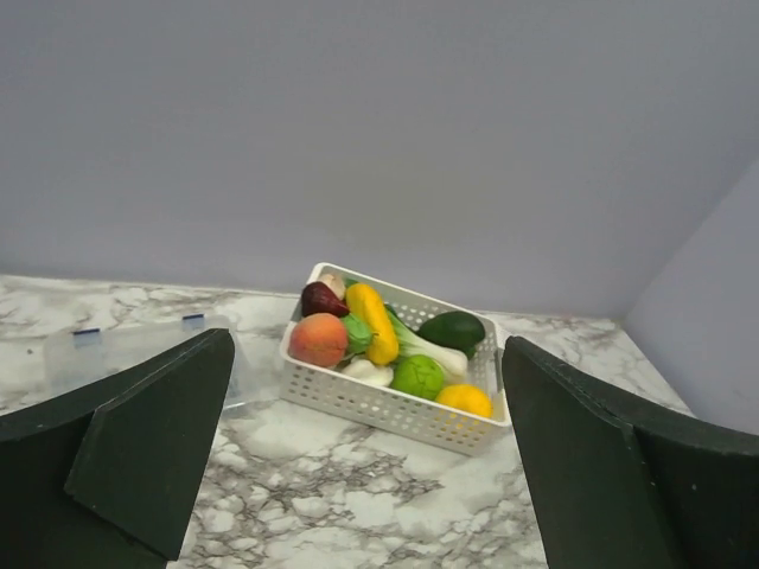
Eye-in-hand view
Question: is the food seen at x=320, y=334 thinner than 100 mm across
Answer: Yep.

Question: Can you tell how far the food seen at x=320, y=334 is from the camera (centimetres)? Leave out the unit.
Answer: 52.7

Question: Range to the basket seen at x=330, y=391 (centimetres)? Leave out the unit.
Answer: 56.1

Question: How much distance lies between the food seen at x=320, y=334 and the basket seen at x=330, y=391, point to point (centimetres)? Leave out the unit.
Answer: 8.0

